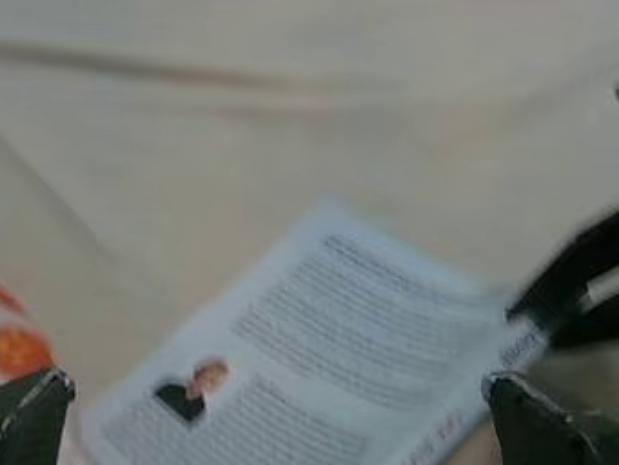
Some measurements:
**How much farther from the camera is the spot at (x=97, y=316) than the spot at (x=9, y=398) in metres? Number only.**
0.271

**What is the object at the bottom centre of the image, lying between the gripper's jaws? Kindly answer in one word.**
Book

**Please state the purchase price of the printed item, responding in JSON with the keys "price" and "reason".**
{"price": null, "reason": "The purchase price cannot be determined from this photo."}

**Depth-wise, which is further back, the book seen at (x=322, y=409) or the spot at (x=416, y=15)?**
spot at (x=416, y=15)

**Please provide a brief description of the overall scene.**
A book with a pale cover, bearing blocks of text and a small portrait, lies on a cream-coloured surface that appears to be creased fabric. Dark gripper parts are visible at the lower left and on the right, and an orange-and-white item is partly in view at the left edge. The image is rather blurry, so the text cannot be read clearly.

